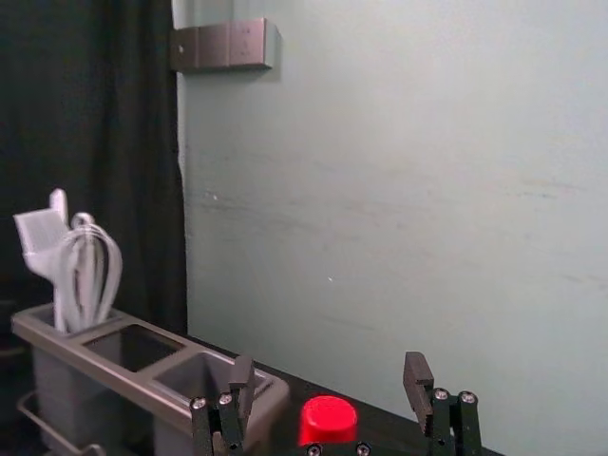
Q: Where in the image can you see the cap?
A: (328, 420)
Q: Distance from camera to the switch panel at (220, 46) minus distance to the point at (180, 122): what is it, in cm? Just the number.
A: -12.5
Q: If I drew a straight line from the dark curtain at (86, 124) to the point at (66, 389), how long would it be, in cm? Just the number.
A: 67.7
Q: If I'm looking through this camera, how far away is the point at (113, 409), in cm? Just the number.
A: 32.1
